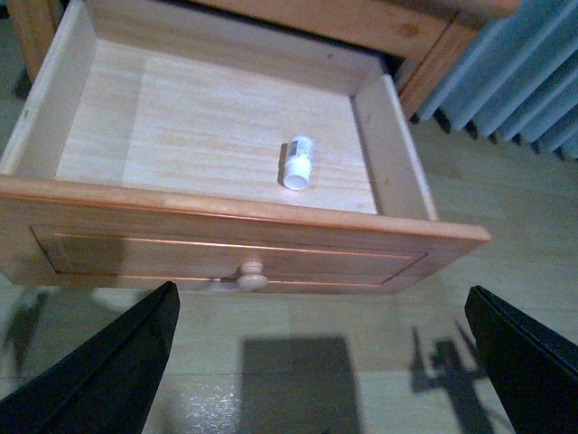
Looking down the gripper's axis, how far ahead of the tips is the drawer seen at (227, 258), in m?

~0.159 metres

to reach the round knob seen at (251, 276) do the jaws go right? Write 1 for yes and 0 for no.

0

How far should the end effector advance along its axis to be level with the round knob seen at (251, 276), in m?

~0.170 metres

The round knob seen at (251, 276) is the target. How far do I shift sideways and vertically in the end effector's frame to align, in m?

Left: 0.041 metres, down: 0.127 metres

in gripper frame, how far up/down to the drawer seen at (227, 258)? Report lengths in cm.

Down: 10.0 centimetres

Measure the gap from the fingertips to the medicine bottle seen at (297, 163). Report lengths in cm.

~31.2 centimetres

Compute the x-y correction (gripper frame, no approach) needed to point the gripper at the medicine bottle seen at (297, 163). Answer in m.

Right: 0.002 metres, down: 0.075 metres

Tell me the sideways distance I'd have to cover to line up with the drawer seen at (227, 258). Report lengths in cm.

Left: 5.8 centimetres

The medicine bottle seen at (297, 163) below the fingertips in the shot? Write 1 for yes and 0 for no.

0

